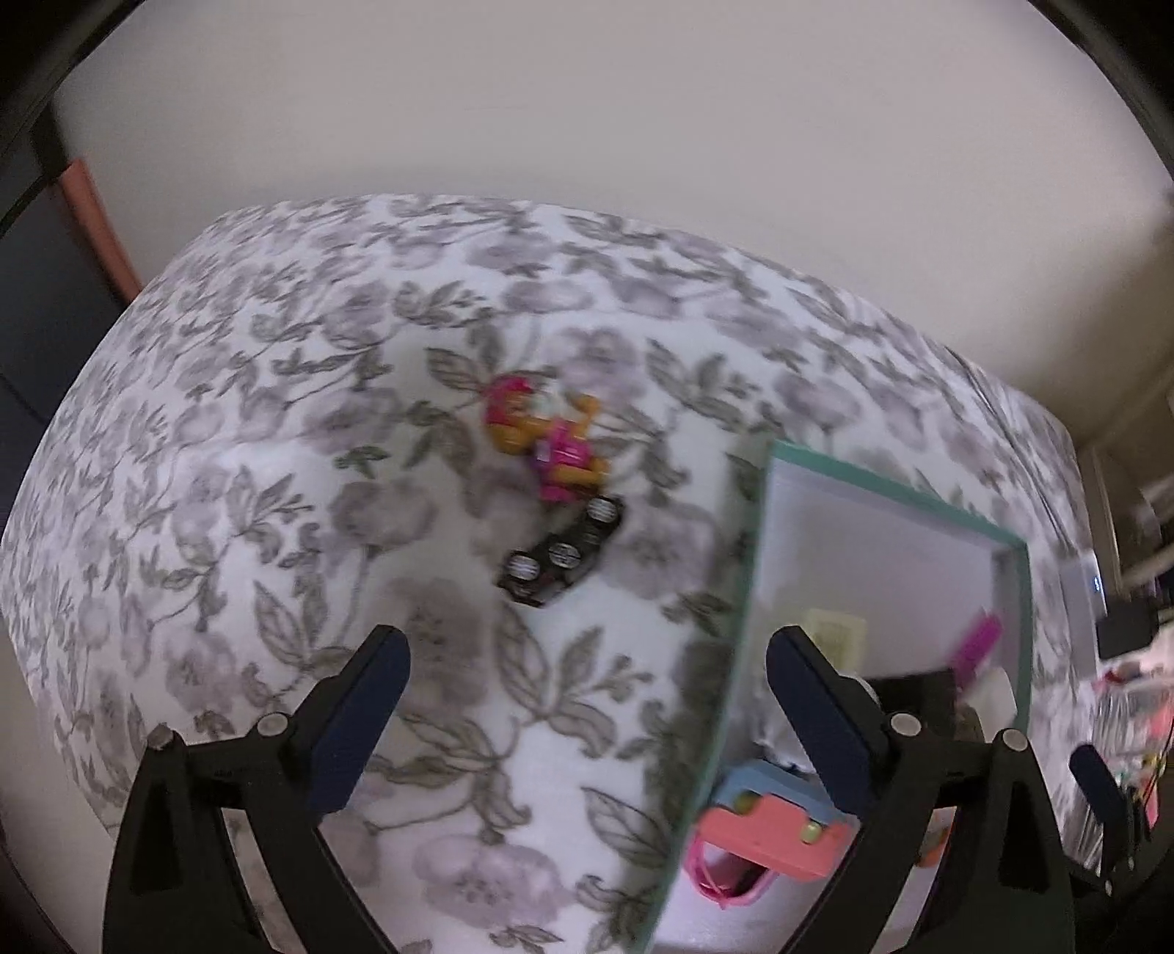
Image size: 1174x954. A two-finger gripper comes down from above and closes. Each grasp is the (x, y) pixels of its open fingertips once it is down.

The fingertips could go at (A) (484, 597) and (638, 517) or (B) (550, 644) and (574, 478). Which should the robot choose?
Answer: A

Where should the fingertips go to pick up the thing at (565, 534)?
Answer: [[542, 528], [597, 601]]

